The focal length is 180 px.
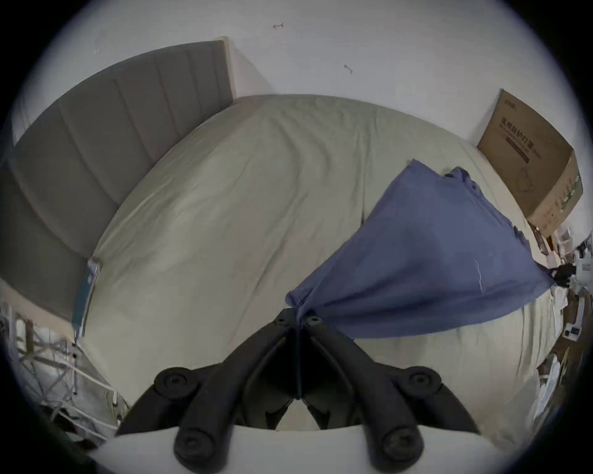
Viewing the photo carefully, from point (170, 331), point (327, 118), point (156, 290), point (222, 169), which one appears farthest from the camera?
point (327, 118)

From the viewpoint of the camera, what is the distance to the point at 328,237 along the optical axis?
23.6cm

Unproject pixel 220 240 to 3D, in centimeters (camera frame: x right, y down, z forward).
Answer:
(-10.7, 0.3, 23.3)

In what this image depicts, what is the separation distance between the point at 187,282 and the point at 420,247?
0.33 meters

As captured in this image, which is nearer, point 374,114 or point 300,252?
point 300,252

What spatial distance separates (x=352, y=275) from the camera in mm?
201

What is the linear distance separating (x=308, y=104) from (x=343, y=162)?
1.458 ft

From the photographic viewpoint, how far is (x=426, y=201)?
0.27 m

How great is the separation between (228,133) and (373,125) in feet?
1.50

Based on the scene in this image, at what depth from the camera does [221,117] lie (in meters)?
0.52

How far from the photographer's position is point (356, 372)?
5.0 cm

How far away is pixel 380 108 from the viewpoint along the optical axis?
61.4 centimetres

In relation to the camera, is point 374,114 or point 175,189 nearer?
point 175,189

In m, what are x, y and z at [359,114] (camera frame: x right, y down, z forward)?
(0.233, -0.464, 0.526)

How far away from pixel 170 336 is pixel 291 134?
479mm

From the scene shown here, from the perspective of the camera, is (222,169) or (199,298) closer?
(199,298)

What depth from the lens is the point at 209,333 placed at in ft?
0.54

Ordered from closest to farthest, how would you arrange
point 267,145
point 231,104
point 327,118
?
point 267,145 < point 327,118 < point 231,104

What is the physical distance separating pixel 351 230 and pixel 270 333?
7.71 inches

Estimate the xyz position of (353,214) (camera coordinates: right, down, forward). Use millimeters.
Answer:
(86, -37, 259)

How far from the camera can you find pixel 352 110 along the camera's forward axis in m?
0.55

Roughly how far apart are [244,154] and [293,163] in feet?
0.38

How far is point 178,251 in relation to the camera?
0.728 ft
